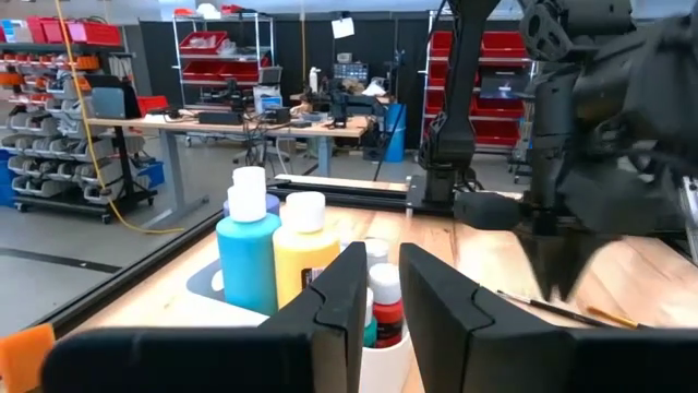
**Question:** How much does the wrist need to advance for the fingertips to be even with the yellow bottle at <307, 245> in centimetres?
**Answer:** 11.9cm.

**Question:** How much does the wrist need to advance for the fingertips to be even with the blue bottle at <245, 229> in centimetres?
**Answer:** 13.9cm.

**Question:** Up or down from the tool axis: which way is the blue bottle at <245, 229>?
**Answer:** Down.

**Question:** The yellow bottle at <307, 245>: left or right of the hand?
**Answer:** Left.

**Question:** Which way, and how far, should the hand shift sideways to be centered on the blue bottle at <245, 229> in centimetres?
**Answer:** 8.8cm to the left.

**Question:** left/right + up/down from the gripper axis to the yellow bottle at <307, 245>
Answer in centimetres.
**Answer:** 4.1cm to the left / 5.6cm down.

